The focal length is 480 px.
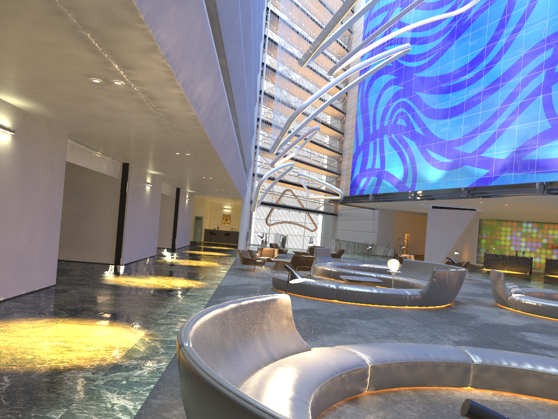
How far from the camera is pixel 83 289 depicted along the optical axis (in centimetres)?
1060

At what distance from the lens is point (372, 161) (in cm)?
3926

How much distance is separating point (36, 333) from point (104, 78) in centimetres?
354

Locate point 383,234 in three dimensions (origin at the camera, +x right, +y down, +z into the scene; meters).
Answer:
(10.29, 0.87, 47.36)

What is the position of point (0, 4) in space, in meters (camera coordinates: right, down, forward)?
(-2.44, -1.94, 4.24)

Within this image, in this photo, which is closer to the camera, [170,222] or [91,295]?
[91,295]

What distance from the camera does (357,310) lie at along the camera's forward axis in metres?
10.8

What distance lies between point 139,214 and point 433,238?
909 inches

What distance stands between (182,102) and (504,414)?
581 cm

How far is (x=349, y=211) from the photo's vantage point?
56.6 m

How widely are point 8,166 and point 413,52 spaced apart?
32.4m

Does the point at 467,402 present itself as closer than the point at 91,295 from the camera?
Yes

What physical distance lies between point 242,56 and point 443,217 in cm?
2397

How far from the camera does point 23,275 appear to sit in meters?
9.26

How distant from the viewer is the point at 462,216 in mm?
33521

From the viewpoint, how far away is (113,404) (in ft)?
14.3

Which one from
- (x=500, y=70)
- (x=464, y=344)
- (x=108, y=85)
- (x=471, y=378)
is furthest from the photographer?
(x=500, y=70)

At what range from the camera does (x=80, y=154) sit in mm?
12640

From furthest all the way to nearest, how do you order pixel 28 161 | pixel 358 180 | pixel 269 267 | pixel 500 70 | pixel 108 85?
pixel 358 180
pixel 500 70
pixel 269 267
pixel 28 161
pixel 108 85

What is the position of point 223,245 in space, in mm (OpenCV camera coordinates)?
(-4100, 1463, 35798)

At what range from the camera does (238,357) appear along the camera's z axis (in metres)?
4.23

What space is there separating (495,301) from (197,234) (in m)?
28.1

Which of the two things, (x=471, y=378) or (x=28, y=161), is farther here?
(x=28, y=161)
